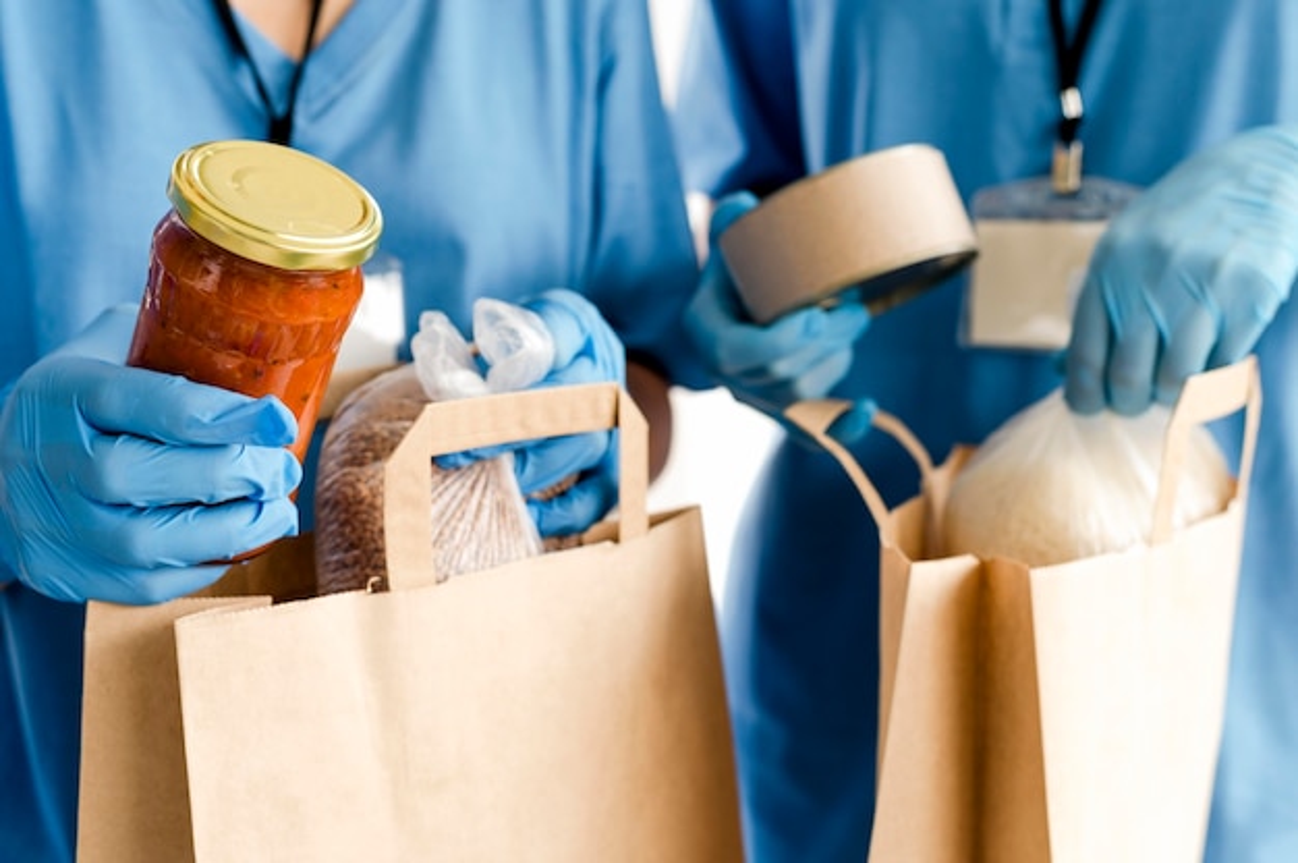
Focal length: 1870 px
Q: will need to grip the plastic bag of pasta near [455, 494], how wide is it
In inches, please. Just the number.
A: 3.8
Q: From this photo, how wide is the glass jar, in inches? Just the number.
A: 3.2
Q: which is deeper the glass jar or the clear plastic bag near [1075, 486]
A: clear plastic bag
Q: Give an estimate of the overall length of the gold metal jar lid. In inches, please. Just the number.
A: 2.8
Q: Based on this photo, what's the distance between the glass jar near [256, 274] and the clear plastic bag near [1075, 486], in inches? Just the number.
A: 15.3
